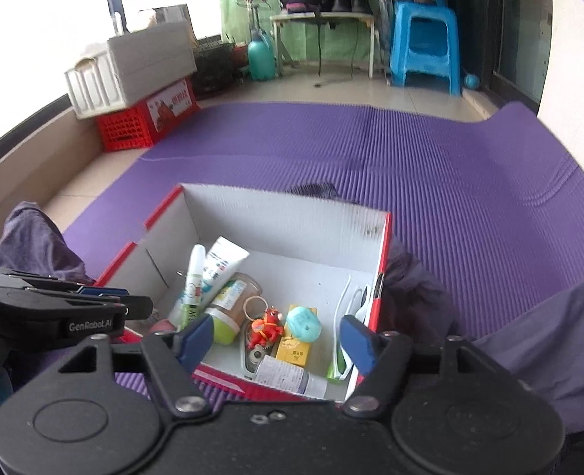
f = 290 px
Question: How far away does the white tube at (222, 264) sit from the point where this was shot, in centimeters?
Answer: The white tube at (222, 264) sits about 34.1cm away.

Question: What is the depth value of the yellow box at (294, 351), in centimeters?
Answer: Roughly 28.5cm.

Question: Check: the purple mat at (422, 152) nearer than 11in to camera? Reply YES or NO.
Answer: NO.

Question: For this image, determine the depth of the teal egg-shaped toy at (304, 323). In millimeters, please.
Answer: Roughly 284mm.

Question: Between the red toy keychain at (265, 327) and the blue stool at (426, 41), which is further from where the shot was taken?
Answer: That's the blue stool.

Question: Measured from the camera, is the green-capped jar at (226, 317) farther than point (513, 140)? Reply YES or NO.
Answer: NO.

